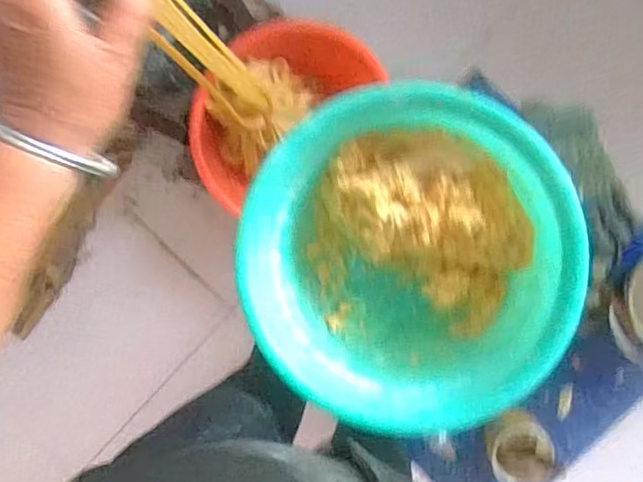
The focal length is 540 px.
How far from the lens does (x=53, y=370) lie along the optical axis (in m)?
1.36

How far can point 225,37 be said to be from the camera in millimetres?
1191

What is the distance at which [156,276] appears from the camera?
137.2 centimetres

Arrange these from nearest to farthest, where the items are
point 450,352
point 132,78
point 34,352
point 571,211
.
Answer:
1. point 132,78
2. point 571,211
3. point 450,352
4. point 34,352

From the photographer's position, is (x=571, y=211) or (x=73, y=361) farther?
(x=73, y=361)

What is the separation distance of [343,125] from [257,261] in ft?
0.72

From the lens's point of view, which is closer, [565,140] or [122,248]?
[565,140]

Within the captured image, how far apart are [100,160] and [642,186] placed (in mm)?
878

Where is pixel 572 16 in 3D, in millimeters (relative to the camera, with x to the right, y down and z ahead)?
(442, -396, 934)

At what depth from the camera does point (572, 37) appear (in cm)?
94.7

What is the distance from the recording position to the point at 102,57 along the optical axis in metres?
0.30

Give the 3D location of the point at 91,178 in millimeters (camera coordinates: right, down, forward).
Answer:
(-568, -154, 1339)

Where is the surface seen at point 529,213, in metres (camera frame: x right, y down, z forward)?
(0.267, -0.035, 0.682)

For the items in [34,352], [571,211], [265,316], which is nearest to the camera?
[571,211]

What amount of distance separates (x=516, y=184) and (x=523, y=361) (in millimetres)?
223

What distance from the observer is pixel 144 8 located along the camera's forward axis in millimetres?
305

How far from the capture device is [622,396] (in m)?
0.76

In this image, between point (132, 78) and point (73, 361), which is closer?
point (132, 78)

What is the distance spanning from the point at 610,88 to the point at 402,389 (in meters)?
0.64

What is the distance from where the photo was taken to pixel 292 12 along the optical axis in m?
1.24

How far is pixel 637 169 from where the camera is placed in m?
0.89

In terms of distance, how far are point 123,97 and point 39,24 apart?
0.176ft

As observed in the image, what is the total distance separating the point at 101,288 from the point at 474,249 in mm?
1022
